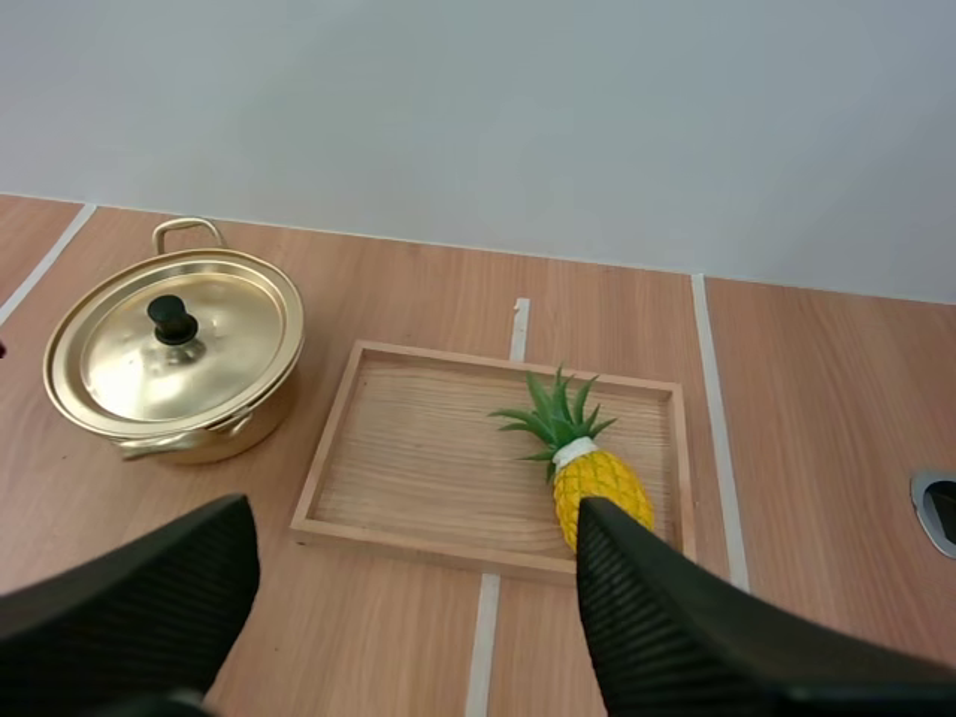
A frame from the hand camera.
1. How far into the scene is the gold pot, counting from the camera?
Options: 17.6 cm | 38.1 cm | 82.6 cm | 179.1 cm
38.1 cm
2. Can you tell whether the gold pot is broader than 10 cm?
Options: No | Yes
Yes
